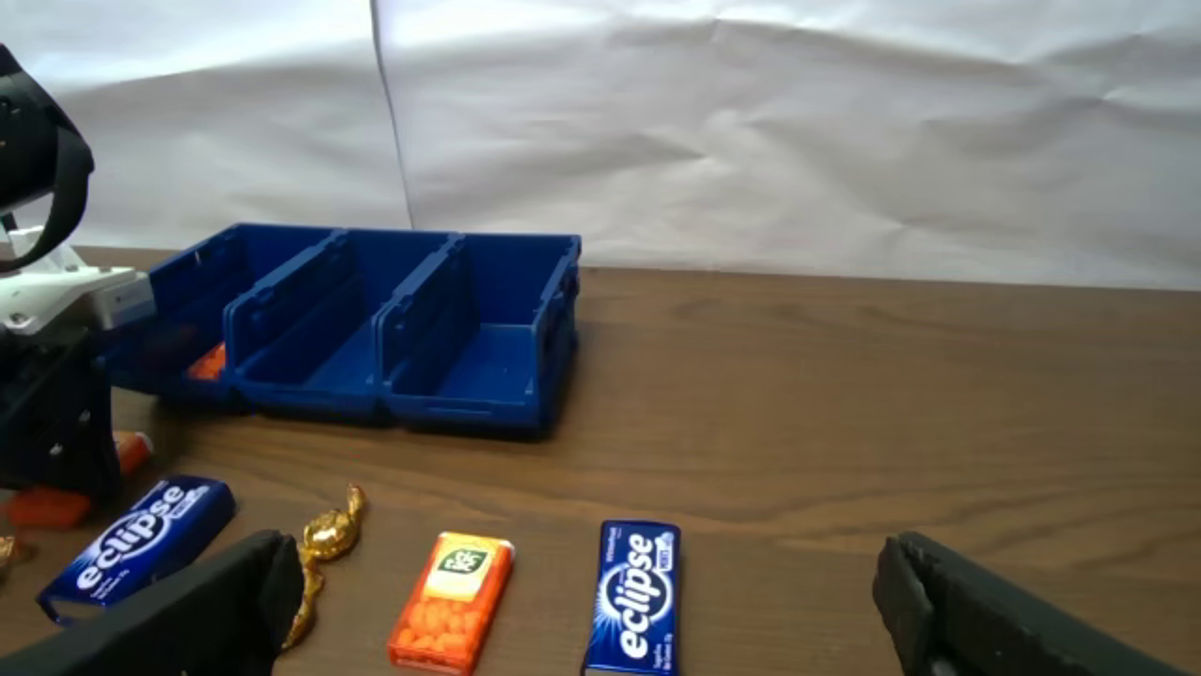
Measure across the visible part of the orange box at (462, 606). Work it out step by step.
Real size ≈ 3.8 cm
Opposite edges: (415, 589), (493, 618)
Size in the image = √((493 - 415)² + (618 - 589)²) = 83 px
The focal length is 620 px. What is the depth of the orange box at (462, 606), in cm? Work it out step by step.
Distance from the camera = focal length × real size / size in the image = 620 × 3.8 / 83 = 28.4 cm
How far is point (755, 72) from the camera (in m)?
0.519
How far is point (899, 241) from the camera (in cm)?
57.8
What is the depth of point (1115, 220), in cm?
54.6
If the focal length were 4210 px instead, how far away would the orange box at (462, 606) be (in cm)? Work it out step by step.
Distance from the camera = focal length × real size / size in the image = 4210 × 3.8 / 83 = 192.7 cm
